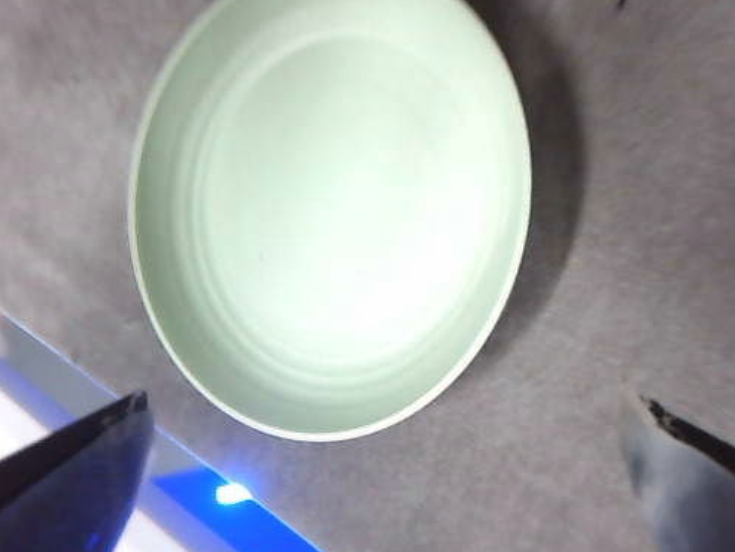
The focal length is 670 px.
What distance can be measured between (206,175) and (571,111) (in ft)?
0.57

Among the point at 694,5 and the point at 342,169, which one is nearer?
the point at 694,5

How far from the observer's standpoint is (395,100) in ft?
0.90

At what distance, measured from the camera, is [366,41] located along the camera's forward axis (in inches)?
10.97

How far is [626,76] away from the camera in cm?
23.4

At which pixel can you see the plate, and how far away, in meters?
(333, 191), 0.289 meters

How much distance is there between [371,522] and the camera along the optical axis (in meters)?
0.29

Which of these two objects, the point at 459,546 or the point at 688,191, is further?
the point at 459,546

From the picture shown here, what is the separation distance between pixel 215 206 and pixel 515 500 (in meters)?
0.19

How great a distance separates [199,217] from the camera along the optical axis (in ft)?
1.08

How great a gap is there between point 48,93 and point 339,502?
28.9 cm

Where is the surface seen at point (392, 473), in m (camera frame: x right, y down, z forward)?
(0.011, 0.083, 0.282)

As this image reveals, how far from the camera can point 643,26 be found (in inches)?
9.12

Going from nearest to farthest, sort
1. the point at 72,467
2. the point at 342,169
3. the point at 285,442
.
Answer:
the point at 72,467 < the point at 342,169 < the point at 285,442

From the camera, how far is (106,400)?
37.8cm

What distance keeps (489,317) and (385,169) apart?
0.08m

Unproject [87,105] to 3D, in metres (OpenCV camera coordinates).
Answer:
(-0.156, -0.096, 0.384)

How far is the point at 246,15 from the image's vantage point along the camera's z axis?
29.8 centimetres
